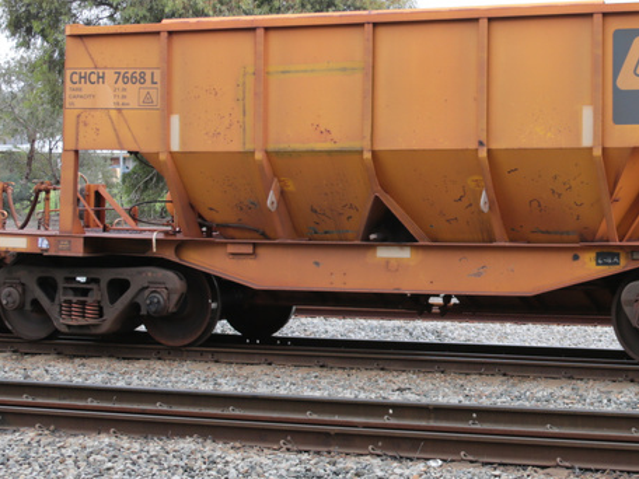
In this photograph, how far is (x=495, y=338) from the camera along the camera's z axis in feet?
45.7

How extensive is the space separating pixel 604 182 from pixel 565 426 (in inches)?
112

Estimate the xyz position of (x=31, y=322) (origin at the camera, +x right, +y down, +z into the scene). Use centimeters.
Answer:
(-299, 87, 1334)

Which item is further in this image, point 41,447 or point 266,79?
point 266,79

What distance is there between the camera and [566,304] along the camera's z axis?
36.8 feet

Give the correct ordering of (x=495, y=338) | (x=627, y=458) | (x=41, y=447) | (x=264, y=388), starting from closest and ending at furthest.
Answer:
1. (x=627, y=458)
2. (x=41, y=447)
3. (x=264, y=388)
4. (x=495, y=338)

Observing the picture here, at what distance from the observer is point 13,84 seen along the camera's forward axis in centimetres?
5992

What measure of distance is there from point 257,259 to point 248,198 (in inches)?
26.1

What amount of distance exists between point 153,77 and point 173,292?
2.21 meters

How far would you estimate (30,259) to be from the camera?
13.3 m

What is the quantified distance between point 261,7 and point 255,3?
20cm

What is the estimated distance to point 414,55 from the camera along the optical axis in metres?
11.0

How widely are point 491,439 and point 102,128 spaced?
6.65 m

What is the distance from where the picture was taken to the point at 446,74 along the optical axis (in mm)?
10881

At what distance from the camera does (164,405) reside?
31.5ft

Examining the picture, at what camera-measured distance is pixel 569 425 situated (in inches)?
321

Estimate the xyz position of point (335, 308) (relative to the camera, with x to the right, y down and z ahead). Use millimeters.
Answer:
(192, 744, 12957)

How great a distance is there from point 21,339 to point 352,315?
3.48 meters

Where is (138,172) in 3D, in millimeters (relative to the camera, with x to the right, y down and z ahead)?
(-4112, -1562, 28600)

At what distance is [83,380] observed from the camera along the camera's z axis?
443 inches

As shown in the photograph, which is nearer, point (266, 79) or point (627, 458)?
point (627, 458)

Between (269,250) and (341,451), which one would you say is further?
(269,250)

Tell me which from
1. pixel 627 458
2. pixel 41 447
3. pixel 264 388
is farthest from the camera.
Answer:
pixel 264 388
